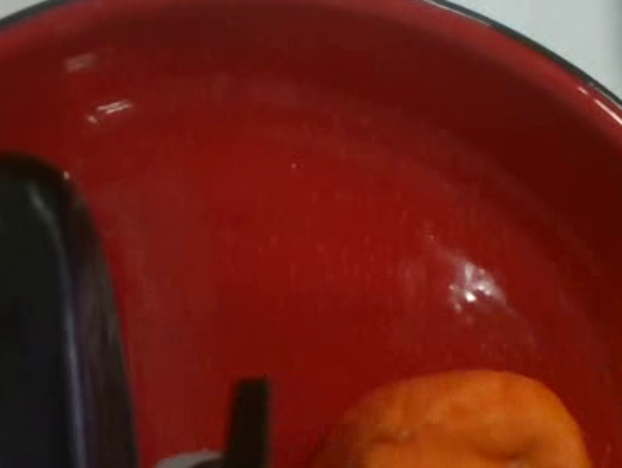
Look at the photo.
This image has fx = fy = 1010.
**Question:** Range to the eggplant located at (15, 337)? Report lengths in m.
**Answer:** Somewhere near 0.214 meters.

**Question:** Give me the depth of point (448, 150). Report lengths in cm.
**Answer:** 24.7 centimeters.

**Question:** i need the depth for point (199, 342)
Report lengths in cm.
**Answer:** Around 24.2 centimeters.

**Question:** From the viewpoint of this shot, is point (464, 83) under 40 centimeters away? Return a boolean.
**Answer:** True

